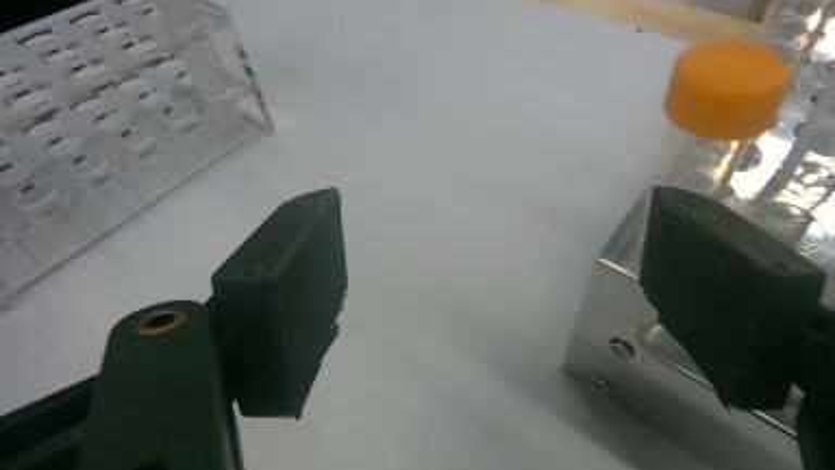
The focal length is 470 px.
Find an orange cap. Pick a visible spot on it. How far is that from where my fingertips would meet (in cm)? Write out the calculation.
Where the fingertips would meet: at (497, 251), depth: about 11.2 cm
Orange cap: at (727, 83), depth: about 8.8 cm
Forward = object depth - fingertip depth = 8.8 - 11.2 = -2.4 cm
Right of the fingertips: about 4.1 cm
Down from the fingertips: about -3.3 cm
Total distance = sqrt(forward^2 + right^2 + down^2) = sqrt((-2.4)^2 + 4.1^2 + (-3.3)^2) = 5.8 cm
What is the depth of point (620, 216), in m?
0.23
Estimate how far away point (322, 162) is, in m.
0.27
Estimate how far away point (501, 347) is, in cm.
19.0
